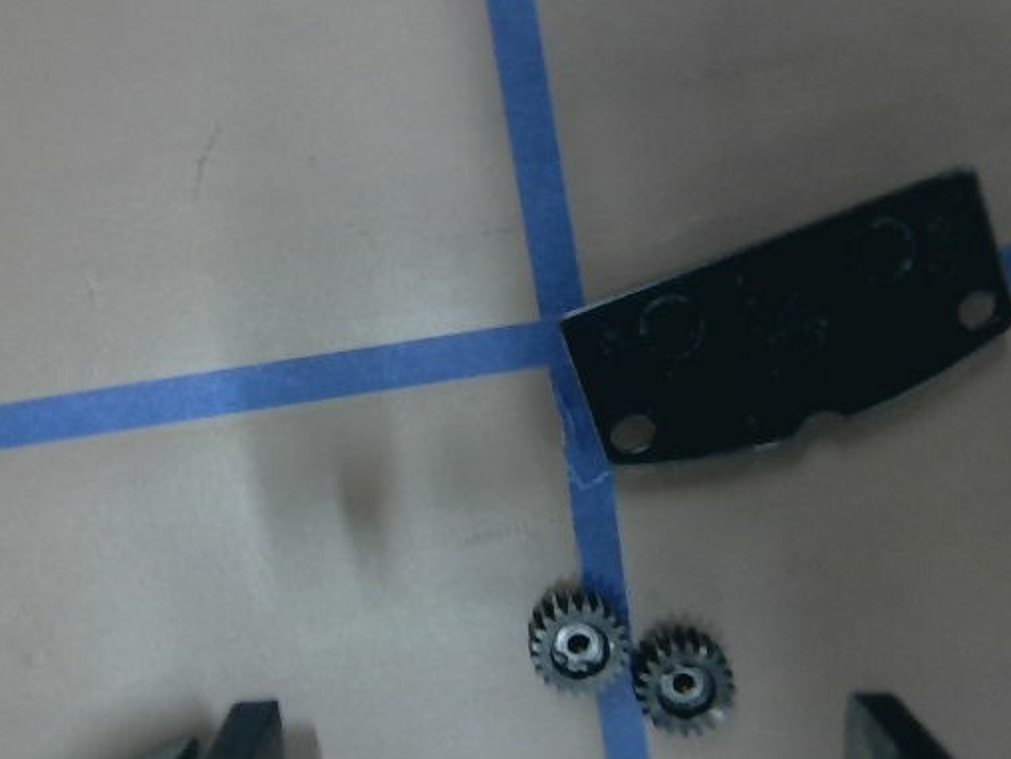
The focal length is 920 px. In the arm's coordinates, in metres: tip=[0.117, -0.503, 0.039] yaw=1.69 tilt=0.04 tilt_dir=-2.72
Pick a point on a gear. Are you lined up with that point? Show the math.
Gear: pixel (580, 642)
Going straight down, the gripper lands at: (545, 628)
Offset right in the picture ~ 0.008 m
Offset up in the picture ~ -0.004 m
Picture right, in the arm's axes = (cos(yaw), sin(yaw)) = (cos(1.69), sin(1.69)) = (-0.119, 0.993)
Picture up, in the arm's axes = (-sin(yaw), cos(yaw)) = (-0.993, -0.119)
Move = offset right * picture right + offset up * picture up = 0.008 * (-0.119, 0.993) + (-0.004) * (-0.993, -0.119) = (0.003, 0.008) m
Target = tip + move = (0.117, -0.503) + (0.003, 0.008) = (0.120, -0.495) m
Length of the move = sqrt(0.003**2 + 0.008**2) = 0.009 m
Lined up (within 0.02 m)? 0.009 < 0.02, so yes
